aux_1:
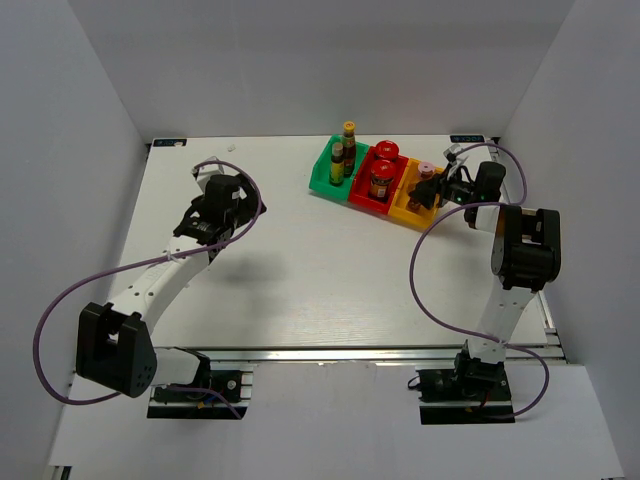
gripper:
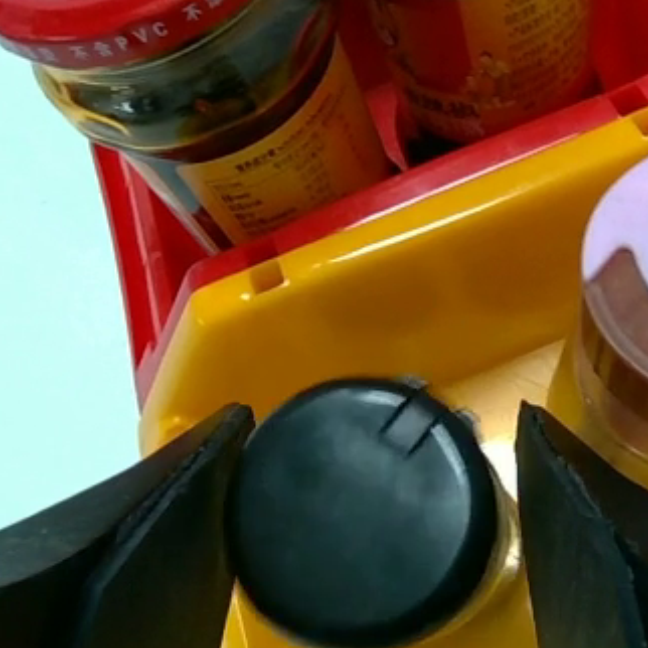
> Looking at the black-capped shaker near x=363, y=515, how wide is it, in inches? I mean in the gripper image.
Around 1.6 inches.
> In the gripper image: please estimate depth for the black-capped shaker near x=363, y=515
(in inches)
Around 4.4 inches.
